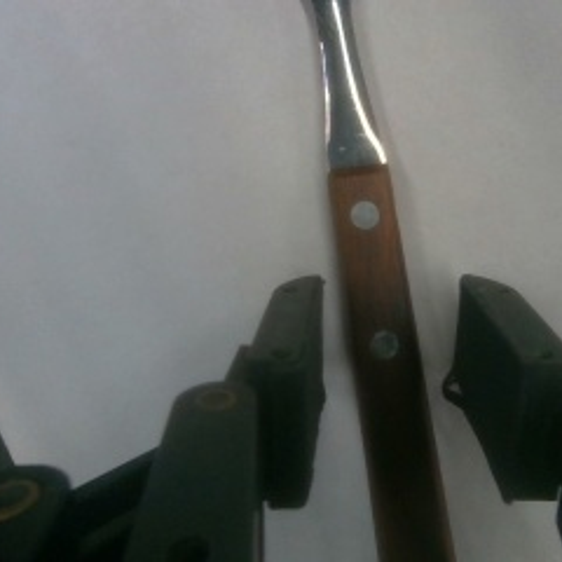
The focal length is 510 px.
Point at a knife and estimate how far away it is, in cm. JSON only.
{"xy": [396, 425], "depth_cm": 9.9}
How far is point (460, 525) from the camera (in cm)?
11.6
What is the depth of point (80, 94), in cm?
11.8
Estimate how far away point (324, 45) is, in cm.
11.4
